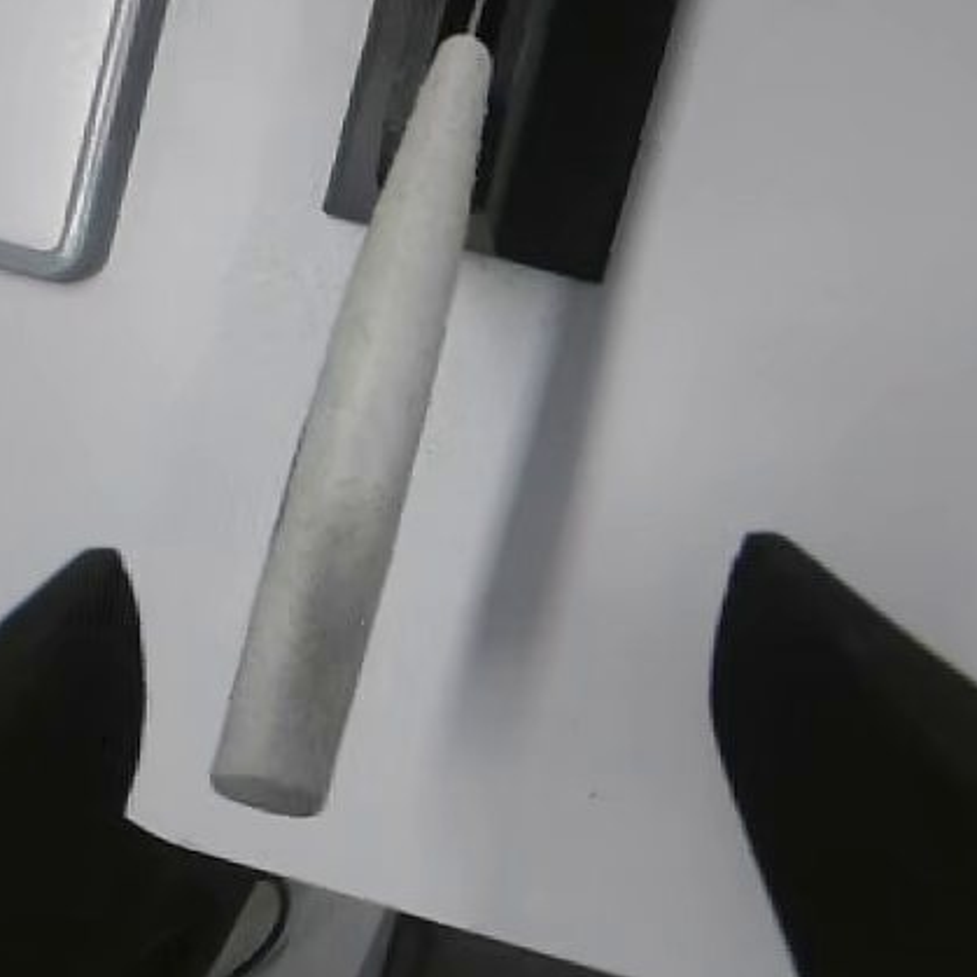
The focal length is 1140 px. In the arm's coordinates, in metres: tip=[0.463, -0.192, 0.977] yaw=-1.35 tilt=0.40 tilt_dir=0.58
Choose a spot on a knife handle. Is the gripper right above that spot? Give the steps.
Knife handle: at (357, 416)
Going straight down, the gripper lands at: (521, 447)
Offset right in the picture ≈ -0.017 m
Offset up in the picture ≈ 0.019 m
Picture right, in the arm's axes = (cos(yaw), sin(yaw)) = (cos(-1.35), sin(-1.35)) = (0.219, -0.976)
Picture up, in the arm's axes = (-sin(yaw), cos(yaw)) = (0.976, 0.219)
Move = offset right * picture right + offset up * picture up = -0.017 * (0.219, -0.976) + 0.019 * (0.976, 0.219) = (0.015, 0.021) m
Target = tip + move = (0.463, -0.192) + (0.015, 0.021) = (0.478, -0.171) m
Length of the move = sqrt(0.015^2 + 0.021^2) = 0.026 m
Lined up (within 0.02 m)? 0.026 >= 0.02, so no
